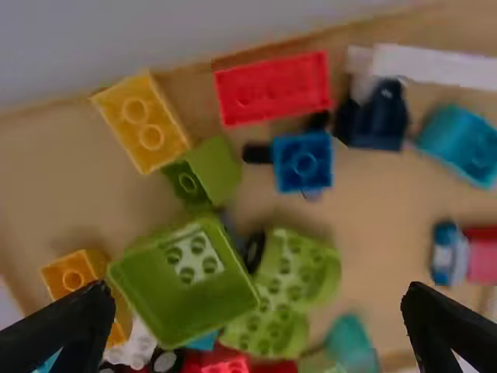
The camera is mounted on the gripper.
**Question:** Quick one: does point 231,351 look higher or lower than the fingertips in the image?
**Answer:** lower

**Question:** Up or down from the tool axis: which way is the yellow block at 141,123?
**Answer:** up

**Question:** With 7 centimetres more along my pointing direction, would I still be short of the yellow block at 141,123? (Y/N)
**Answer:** Y

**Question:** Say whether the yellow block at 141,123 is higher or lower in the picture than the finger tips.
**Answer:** higher

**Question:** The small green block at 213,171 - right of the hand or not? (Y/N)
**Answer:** N

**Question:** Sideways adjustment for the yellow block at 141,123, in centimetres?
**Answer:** 6.3 centimetres to the left

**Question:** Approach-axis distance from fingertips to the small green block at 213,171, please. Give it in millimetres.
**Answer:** 93 millimetres

